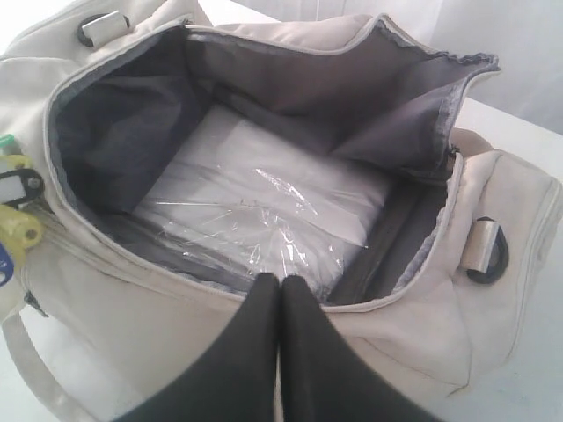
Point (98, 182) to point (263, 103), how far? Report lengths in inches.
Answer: 7.4
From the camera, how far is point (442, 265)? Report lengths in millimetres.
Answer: 295
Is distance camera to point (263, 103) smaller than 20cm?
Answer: No.
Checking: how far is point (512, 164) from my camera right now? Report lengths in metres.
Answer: 0.349
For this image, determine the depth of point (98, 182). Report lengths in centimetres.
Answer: 35.1
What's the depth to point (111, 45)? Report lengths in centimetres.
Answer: 38.6
